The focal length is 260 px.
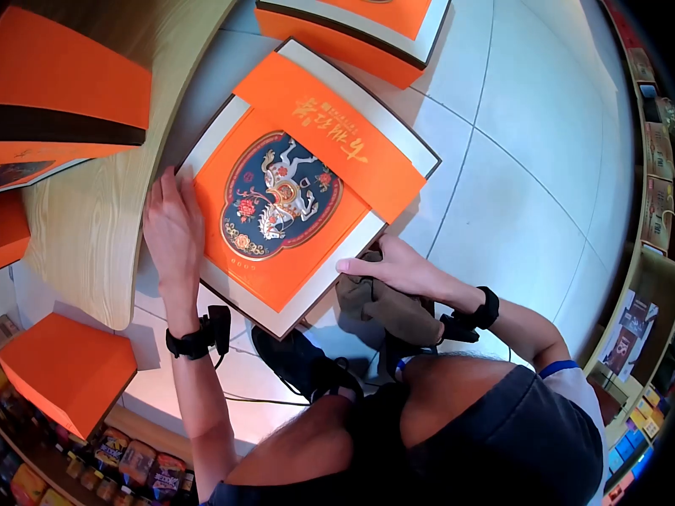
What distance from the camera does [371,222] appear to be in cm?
33.6

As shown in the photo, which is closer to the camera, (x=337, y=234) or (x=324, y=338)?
(x=337, y=234)

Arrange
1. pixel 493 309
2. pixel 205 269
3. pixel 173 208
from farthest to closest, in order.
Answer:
pixel 205 269 → pixel 493 309 → pixel 173 208

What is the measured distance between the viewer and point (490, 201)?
0.463 meters

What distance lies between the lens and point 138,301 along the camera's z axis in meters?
0.437

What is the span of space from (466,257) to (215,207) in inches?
18.22

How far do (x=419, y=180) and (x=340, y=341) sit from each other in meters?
0.340

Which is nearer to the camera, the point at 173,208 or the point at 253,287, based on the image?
the point at 173,208

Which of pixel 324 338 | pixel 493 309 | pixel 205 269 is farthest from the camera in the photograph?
pixel 324 338

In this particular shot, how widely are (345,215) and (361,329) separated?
0.862ft

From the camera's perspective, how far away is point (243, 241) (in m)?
0.325

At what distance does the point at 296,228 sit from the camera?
32.8 cm

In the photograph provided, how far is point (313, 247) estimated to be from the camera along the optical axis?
33.8 centimetres

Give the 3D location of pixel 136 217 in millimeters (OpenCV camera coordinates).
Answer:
(-283, -53, 284)

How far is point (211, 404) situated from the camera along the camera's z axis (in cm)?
27.7

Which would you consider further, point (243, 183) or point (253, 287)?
point (253, 287)

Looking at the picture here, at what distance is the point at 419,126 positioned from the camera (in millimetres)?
411

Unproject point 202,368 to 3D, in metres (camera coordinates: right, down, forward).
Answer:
(-0.173, 0.153, 0.281)

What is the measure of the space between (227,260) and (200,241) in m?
0.054

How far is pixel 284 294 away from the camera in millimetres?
351

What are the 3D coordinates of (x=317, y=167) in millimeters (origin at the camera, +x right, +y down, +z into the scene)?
(-24, -106, 310)

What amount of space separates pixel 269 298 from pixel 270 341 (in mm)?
118

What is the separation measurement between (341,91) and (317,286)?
0.263 meters
